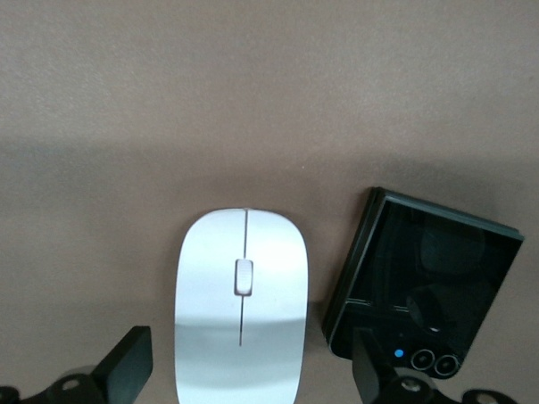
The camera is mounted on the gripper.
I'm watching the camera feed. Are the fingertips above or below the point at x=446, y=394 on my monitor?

Above.

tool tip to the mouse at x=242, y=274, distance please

4.6cm.

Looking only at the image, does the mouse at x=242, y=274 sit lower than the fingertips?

No.

